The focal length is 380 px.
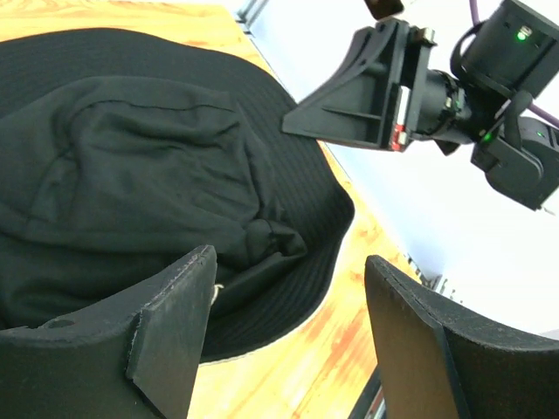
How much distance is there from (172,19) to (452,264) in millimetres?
742

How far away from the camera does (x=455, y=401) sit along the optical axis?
6.5 centimetres

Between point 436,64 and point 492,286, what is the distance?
473 mm

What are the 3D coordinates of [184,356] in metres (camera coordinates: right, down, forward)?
(-0.028, 0.043, 0.110)

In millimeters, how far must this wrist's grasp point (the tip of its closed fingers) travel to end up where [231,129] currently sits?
90

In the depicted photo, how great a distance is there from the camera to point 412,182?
0.79 meters

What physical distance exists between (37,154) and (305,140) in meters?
0.18

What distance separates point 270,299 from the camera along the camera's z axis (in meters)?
0.21

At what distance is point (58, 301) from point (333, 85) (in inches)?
9.03

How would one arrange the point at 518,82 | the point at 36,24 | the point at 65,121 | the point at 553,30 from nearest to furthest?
the point at 65,121
the point at 553,30
the point at 518,82
the point at 36,24

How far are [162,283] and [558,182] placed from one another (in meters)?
0.34

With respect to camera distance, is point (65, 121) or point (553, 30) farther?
point (553, 30)

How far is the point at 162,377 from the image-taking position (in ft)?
0.30

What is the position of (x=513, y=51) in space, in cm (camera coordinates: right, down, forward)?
(18.4, -12.5, 28.9)

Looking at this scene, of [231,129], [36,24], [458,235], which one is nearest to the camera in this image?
[231,129]

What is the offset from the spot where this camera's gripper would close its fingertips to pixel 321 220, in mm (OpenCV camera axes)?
(25, -12, 112)

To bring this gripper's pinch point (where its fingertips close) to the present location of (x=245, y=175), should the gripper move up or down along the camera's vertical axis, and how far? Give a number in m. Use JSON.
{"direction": "up", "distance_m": 0.038}

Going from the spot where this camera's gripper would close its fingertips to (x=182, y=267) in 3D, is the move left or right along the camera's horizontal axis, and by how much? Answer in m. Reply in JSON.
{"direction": "left", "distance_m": 0.035}

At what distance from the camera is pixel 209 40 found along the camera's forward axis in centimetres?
70.0

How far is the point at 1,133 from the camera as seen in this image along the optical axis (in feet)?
0.56

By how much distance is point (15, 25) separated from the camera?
1.547ft

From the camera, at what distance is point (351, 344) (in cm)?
56.9

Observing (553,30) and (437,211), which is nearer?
(553,30)

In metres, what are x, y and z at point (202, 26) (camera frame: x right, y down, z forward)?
(-0.143, -0.340, 0.705)

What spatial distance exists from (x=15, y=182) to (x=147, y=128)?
63 millimetres

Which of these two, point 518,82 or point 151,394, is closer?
point 151,394

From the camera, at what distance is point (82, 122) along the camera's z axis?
0.553 feet
